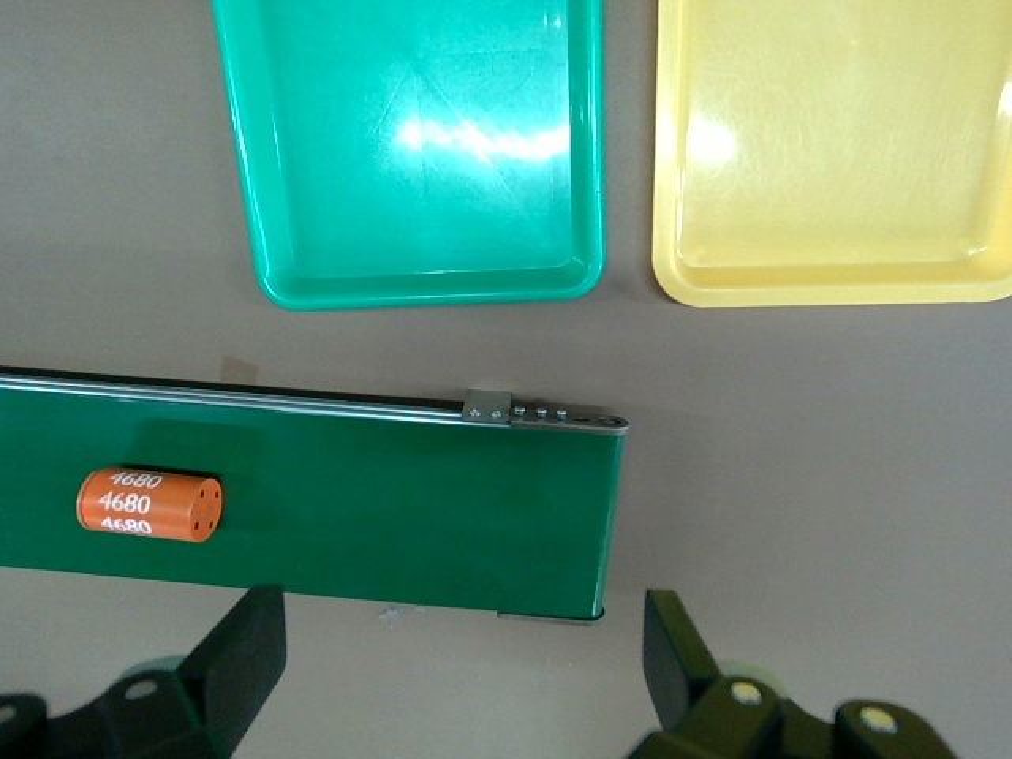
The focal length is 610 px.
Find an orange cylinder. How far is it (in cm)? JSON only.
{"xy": [132, 502], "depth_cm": 42.1}
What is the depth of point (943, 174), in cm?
41.8
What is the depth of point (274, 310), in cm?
47.6
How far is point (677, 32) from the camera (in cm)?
37.8
